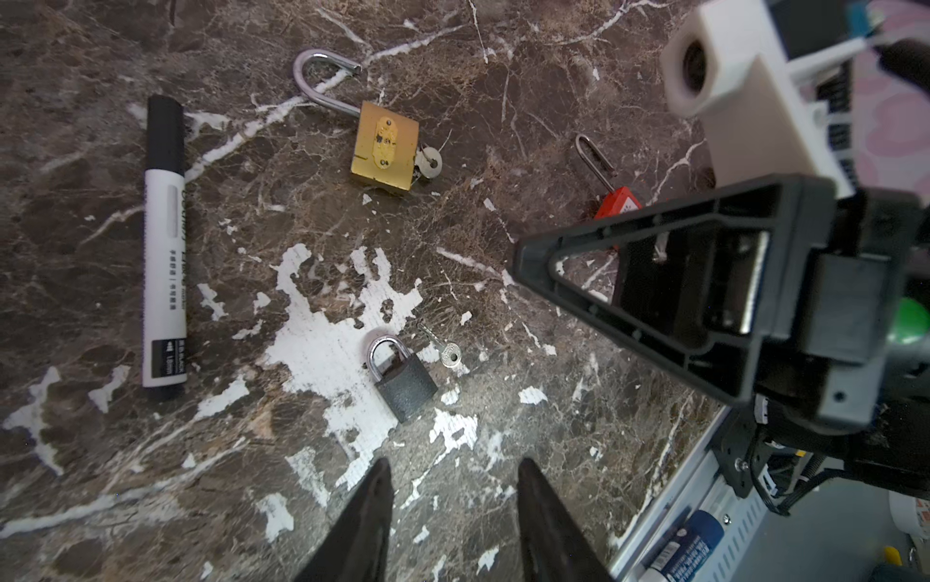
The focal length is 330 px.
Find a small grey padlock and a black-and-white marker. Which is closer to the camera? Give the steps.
Small grey padlock: at (404, 379), depth ≈ 20.6 cm
Black-and-white marker: at (163, 242), depth ≈ 16.0 cm
Compare the depths: 16.0 < 20.6
Closer: black-and-white marker
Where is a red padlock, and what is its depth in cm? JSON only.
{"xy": [617, 202], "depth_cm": 29.0}
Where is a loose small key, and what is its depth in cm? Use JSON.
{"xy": [443, 347], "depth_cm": 23.1}
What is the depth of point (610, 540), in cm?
27.9
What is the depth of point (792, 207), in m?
0.091
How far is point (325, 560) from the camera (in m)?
0.061
